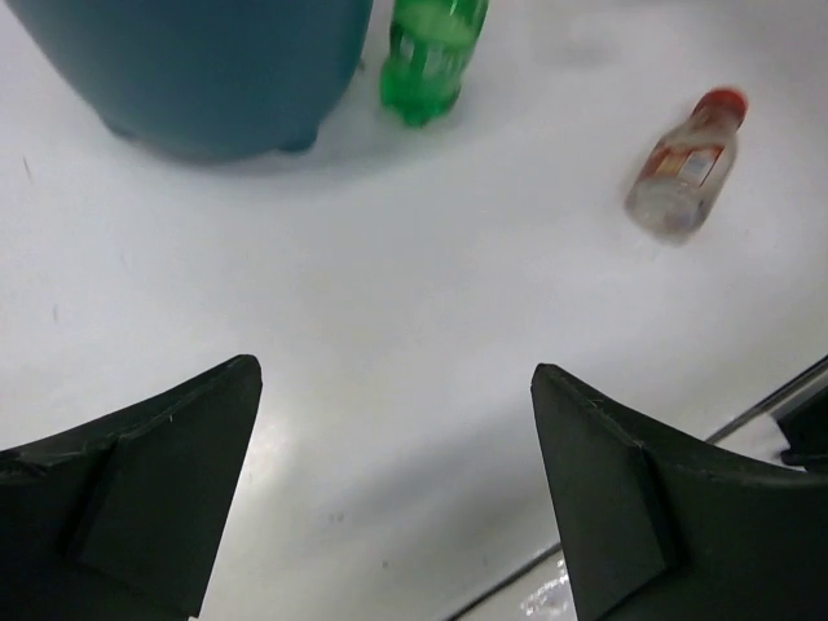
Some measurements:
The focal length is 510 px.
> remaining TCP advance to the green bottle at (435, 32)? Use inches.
9.8 in.
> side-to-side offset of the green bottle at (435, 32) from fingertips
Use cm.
1.7 cm right.
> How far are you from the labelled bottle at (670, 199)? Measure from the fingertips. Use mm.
321 mm.
